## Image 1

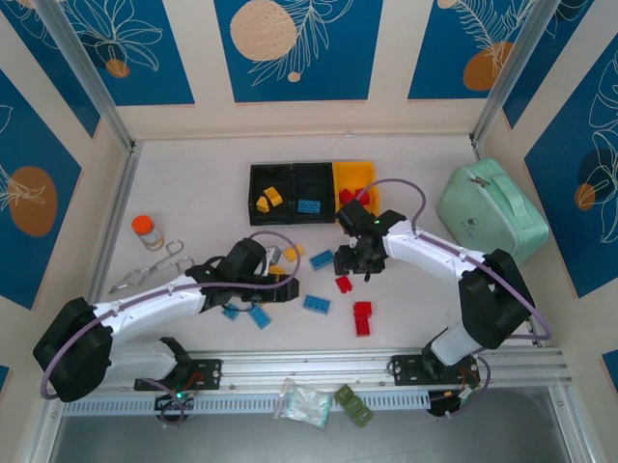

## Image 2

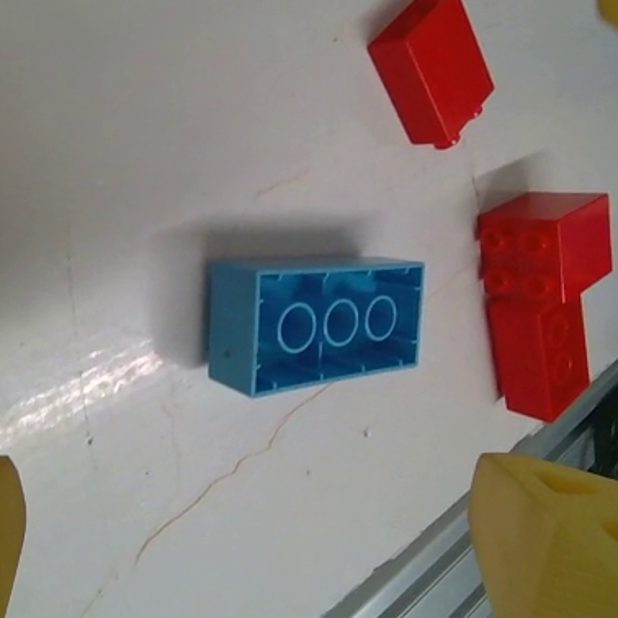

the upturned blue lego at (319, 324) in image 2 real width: 0.032 m
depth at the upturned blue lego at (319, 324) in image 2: 0.171 m
